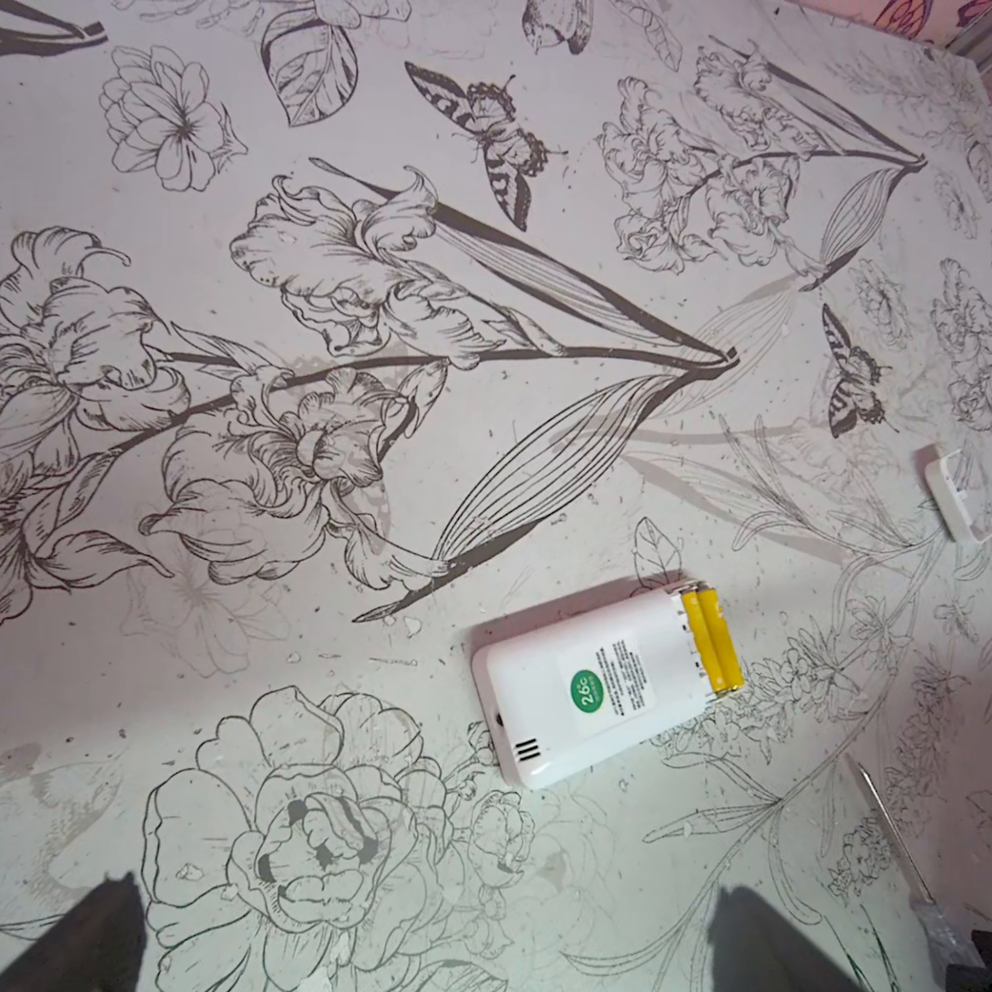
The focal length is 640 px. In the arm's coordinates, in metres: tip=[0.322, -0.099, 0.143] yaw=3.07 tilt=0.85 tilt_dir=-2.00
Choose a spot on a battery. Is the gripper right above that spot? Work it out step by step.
Battery: pixel (602, 680)
Spot straight below the gripper: (266, 849)
Error right in the image ~ 0.125 m
Error up in the image ~ 0.055 m
Image right, in the arm's axes = (cos(yaw), sin(yaw)) = (cos(3.07), sin(3.07)) = (-0.997, 0.072)
Image up, in the arm's axes = (-sin(yaw), cos(yaw)) = (-0.072, -0.997)
Move = error right * image right + error up * image up = 0.125 * (-0.997, 0.072) + 0.055 * (-0.072, -0.997) = (-0.129, -0.046) m
Target = tip + move = (0.322, -0.099) + (-0.129, -0.046) = (0.193, -0.145) m
Length of the move = sqrt((-0.129)**2 + (-0.046)**2) = 0.137 m
Lined up (within 0.02 m)? 0.137 >= 0.02, so no
